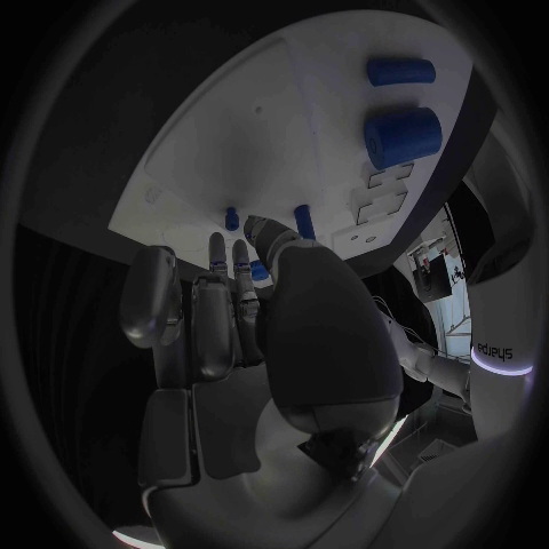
If you measured straight from the spot at 146,170 to the spot at 379,289 with a ruler, what would you get (inches)? Round it. Leave out the unit. 60
I'm wondering how far the spot at 219,195 is from the spot at 333,117. Answer in inches. Round it. Leave out the unit. 4
Farther one, the spot at 379,289 or the spot at 317,161? spot at 379,289
Is the spot at 349,235 set back farther from the camera than the spot at 146,170? Reply YES or NO. YES
i need the depth for the spot at 219,195
Answer in inches. Round it. Leave out the unit. 5
Find the real distance, not the image one, between the spot at 197,136 and the spot at 317,161. Answer in inches. Round it. Leave out the unit. 4
Let me know the depth of the spot at 333,117. Answer in inches. Round it. Leave out the unit. 3
What's the range from the camera to the spot at 197,136 (inches)? Round it. Leave out the unit. 3
